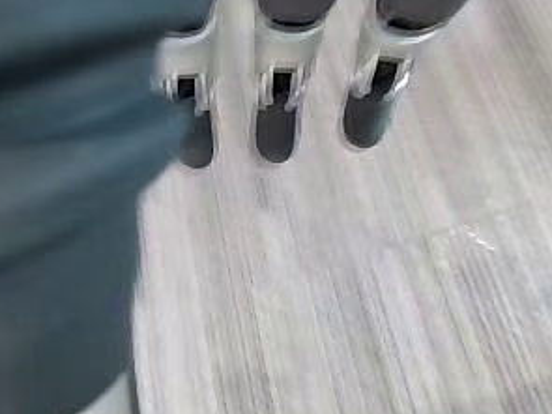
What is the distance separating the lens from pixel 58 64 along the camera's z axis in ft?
0.165

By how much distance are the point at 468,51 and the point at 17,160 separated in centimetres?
66.8

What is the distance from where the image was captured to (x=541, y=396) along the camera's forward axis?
531mm

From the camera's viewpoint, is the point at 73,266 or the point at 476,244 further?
the point at 476,244

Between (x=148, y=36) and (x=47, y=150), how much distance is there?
0.053ft

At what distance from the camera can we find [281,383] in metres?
0.614

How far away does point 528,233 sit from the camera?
57.3 centimetres

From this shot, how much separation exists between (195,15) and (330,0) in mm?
61

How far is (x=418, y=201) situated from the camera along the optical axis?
2.028 feet

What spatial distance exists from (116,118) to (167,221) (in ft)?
2.236

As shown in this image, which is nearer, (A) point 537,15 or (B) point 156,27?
(B) point 156,27

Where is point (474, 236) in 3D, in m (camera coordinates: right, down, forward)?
(0.199, 0.030, 0.588)

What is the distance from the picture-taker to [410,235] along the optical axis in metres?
0.611

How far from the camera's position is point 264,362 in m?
0.626

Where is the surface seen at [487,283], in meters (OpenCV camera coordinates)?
(0.205, 0.075, 0.572)

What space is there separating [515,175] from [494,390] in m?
0.212

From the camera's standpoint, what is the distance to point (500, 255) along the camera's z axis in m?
0.575

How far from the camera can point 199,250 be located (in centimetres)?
69.7

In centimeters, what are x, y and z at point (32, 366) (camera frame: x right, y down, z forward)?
(-2.5, 1.6, 5.6)

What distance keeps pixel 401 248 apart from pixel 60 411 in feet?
1.876
